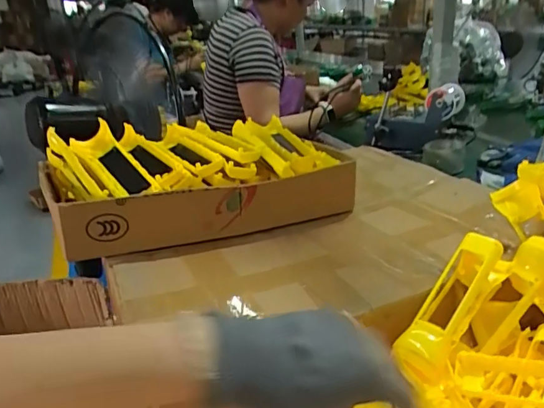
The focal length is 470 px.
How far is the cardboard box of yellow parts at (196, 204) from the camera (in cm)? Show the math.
Endpoints: (47, 208), (351, 158)
Actual size ≈ 45.2 cm
Size in pixels = √((351 − 47)² + (208 − 158)²) = 308 px
Depth = focal length × actual size / size in pixels = 470 × 45.2 / 308 = 69.0 cm
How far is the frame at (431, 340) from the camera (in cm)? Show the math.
Endpoints: (488, 237), (410, 381)
Actual size ≈ 16.6 cm
Size in pixels = √((488 − 410)² + (381 − 237)²) = 164 px
Depth = focal length × actual size / size in pixels = 470 × 16.6 / 164 = 47.6 cm
